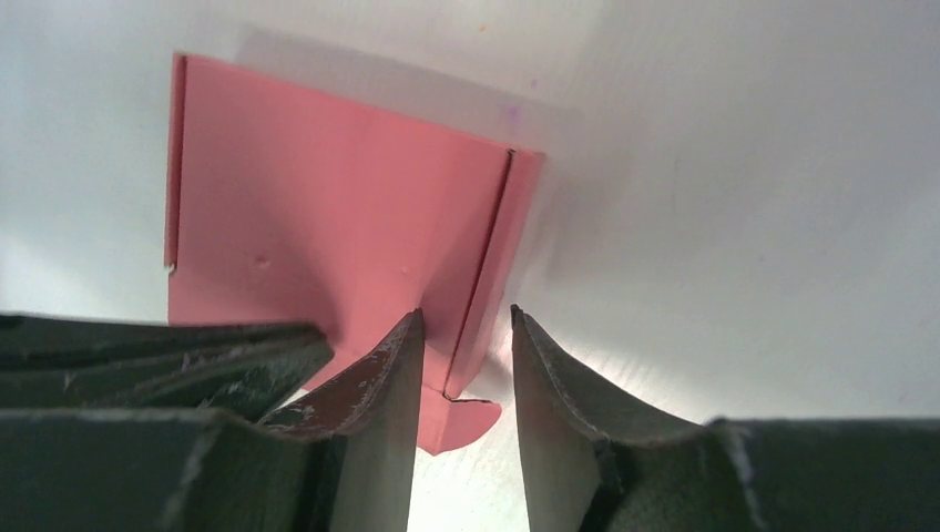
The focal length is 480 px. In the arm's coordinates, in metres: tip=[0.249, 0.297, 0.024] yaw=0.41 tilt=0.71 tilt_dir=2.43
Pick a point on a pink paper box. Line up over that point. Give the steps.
Pink paper box: pixel (347, 207)
Spot straight below the gripper: (468, 320)
Error right in the picture ≈ -0.040 m
Error up in the picture ≈ 0.034 m
Picture right, in the arm's axes = (cos(yaw), sin(yaw)) = (cos(0.41), sin(0.41)) = (0.917, 0.399)
Picture up, in the arm's axes = (-sin(yaw), cos(yaw)) = (-0.399, 0.917)
Move = error right × picture right + error up × picture up = -0.040 × (0.917, 0.399) + 0.034 × (-0.399, 0.917) = (-0.050, 0.015) m
Target = tip + move = (0.249, 0.297) + (-0.050, 0.015) = (0.199, 0.312) m
Length of the move = √((-0.050)² + 0.015²) = 0.052 m
Lined up before the move (within 0.02 m)? 0.052 ≥ 0.02, so no
